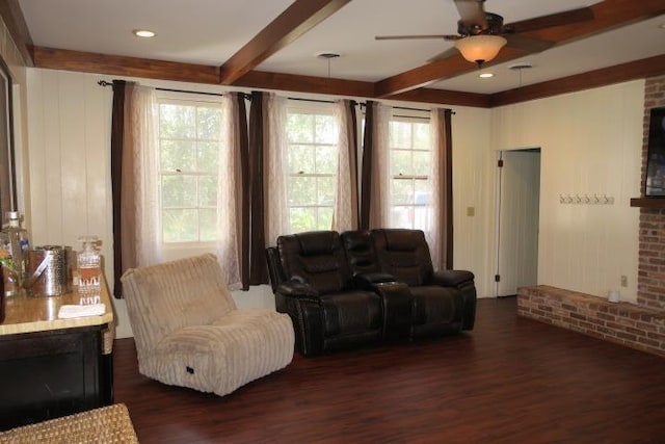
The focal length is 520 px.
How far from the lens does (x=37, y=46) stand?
4367 millimetres

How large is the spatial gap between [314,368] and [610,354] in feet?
8.36

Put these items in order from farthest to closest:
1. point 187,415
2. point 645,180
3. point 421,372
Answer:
point 645,180
point 421,372
point 187,415

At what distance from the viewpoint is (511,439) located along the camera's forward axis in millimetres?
2936

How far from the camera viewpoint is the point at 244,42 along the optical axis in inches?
165

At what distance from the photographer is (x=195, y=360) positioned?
11.3 feet

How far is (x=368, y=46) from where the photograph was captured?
4277mm

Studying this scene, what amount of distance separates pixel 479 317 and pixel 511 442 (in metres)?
2.90

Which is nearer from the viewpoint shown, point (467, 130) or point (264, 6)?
point (264, 6)

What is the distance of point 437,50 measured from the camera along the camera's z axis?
4.42m

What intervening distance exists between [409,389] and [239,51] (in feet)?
10.0

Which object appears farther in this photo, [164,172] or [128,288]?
[164,172]

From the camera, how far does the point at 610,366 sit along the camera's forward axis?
4.14 m

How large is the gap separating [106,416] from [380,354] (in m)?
3.05

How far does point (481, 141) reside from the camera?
21.7ft

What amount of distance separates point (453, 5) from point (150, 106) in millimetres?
2863

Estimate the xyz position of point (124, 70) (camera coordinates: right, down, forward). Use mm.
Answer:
(-1888, -1375, 4703)

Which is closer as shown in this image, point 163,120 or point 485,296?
point 163,120

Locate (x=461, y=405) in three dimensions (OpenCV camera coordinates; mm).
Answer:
(850, 1202, 3410)

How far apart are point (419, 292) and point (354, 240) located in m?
0.90

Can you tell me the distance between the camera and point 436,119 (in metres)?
6.17

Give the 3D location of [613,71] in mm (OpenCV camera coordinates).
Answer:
(2701, -1448, 4988)

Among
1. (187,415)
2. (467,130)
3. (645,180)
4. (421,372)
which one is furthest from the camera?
(467,130)
